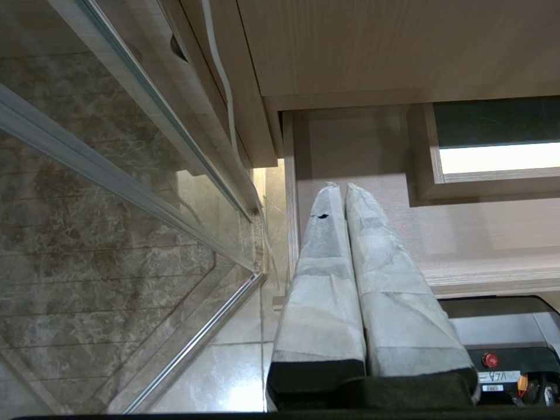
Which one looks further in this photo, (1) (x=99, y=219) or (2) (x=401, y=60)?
(1) (x=99, y=219)

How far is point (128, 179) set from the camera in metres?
0.352

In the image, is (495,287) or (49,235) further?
(49,235)

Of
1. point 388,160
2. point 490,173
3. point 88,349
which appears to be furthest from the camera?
point 88,349

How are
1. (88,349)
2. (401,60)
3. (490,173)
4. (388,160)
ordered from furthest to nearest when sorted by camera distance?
1. (88,349)
2. (388,160)
3. (490,173)
4. (401,60)

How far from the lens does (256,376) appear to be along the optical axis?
3.003ft

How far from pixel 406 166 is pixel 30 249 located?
0.960 meters

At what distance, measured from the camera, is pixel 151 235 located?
0.994m

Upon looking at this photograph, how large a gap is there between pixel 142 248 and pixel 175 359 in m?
0.287

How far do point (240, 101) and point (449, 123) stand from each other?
20.13 inches

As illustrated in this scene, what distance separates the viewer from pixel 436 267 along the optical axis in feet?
2.389

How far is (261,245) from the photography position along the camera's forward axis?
96.9 centimetres

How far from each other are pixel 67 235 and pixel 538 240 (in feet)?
3.670

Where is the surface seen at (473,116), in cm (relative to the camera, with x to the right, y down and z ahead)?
(44.4, -21.5, 82.9)

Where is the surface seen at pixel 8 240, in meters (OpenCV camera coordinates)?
(-0.704, 0.081, 1.024)

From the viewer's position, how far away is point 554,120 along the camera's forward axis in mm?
795

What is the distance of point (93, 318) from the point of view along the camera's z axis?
94.9 centimetres

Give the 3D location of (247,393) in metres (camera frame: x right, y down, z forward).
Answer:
(-0.080, 0.448, 0.908)

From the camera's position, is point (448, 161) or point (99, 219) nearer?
point (448, 161)

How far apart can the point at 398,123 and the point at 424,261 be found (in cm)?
29.9

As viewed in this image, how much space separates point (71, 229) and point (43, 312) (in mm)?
214

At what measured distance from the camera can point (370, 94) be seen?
0.601m

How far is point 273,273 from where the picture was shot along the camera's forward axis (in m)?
0.973
